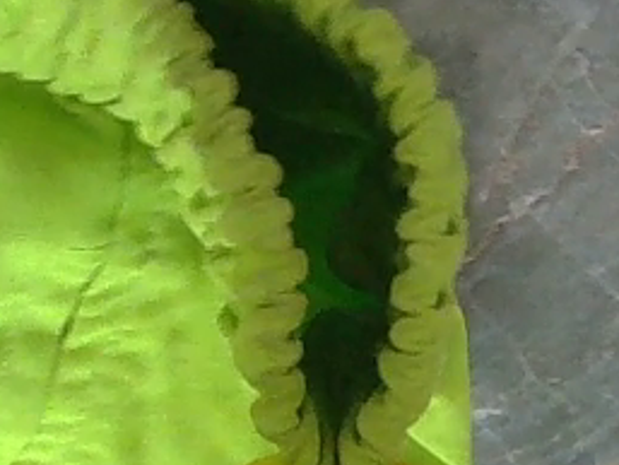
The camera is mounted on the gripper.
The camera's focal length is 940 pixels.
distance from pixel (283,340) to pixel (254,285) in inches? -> 0.2
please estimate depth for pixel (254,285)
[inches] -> 3.5
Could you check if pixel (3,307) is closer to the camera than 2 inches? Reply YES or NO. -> NO
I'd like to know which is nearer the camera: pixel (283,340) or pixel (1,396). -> pixel (283,340)
